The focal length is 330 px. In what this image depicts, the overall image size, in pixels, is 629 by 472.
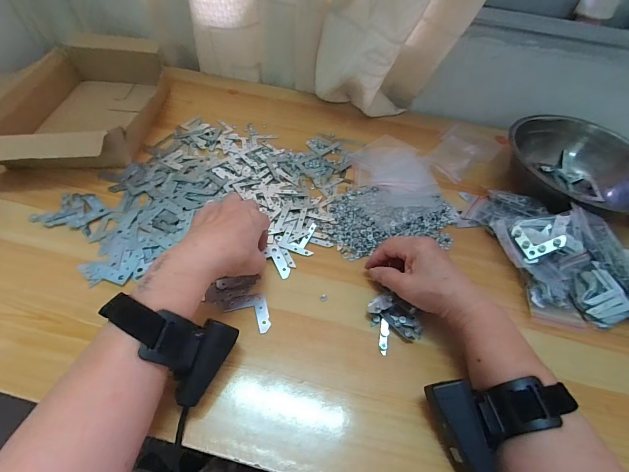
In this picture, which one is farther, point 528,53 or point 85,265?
point 528,53

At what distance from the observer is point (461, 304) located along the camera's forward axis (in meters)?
0.303

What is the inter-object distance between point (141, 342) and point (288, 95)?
0.575m

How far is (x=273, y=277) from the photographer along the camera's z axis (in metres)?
0.381

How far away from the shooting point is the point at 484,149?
58.0cm

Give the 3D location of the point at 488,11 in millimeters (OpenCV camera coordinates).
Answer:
(289, -374, 551)

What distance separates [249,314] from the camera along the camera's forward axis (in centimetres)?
35.0

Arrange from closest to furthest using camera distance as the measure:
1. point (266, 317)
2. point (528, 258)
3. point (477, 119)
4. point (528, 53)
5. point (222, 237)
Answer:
point (222, 237)
point (266, 317)
point (528, 258)
point (528, 53)
point (477, 119)

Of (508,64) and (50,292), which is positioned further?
(508,64)

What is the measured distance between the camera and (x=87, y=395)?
21.1cm

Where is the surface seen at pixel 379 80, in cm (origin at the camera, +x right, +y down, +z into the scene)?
(10.4, -24.8, 52.8)

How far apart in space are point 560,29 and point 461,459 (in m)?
0.602

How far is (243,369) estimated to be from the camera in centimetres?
31.4

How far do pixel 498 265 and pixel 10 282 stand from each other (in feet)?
1.875

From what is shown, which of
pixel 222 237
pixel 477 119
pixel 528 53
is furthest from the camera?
pixel 477 119

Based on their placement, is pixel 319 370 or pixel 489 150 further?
pixel 489 150

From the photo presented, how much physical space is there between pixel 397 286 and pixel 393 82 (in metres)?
0.440

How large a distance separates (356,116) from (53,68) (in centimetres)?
54.4

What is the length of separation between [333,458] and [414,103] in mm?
641

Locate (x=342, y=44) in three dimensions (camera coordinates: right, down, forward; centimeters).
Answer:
(4.7, -31.5, 54.4)

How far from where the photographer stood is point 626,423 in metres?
0.313

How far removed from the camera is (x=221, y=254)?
282 millimetres

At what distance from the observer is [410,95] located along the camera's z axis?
2.028 feet
